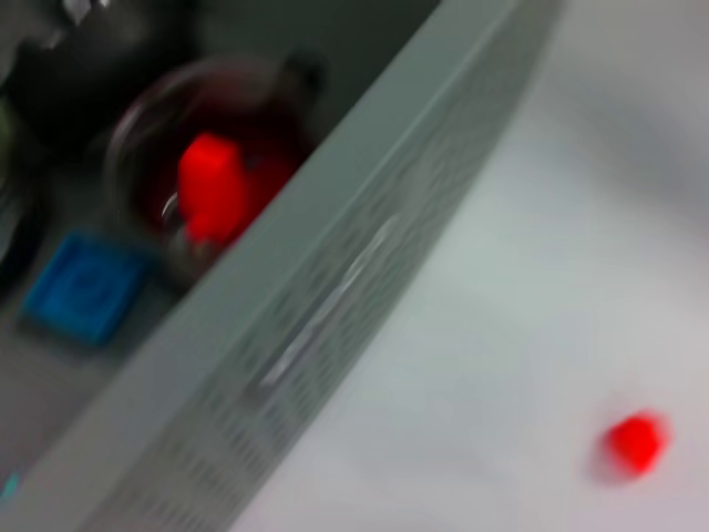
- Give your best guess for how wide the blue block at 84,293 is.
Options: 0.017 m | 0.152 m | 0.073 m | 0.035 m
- 0.035 m
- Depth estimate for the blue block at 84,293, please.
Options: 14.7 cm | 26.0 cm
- 26.0 cm
